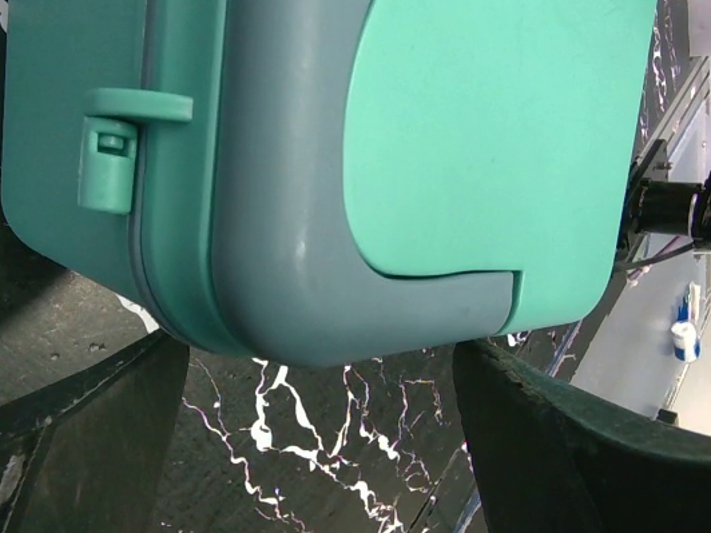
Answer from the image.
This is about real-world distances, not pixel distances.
Straight-line distance, the point at <95, 289> to the point at <266, 500>: 6.3 inches.
Straight-line distance, the point at <537, 226> to the point at <165, 226>: 3.4 inches.
Straight-line distance, the point at <340, 390> to the point at <467, 347>: 7.8 inches.
From where the picture was taken, the point at <537, 226> is about 5.0 inches away.
The range from the camera to the point at <467, 347> is 5.3 inches.
The distance between the lens and the point at <548, 457> is 3.4 inches.
From the viewpoint of this photo, the point at <165, 226> is 3.1 inches away.
Measured from the camera, the point at <340, 390> is 12.6 inches away.
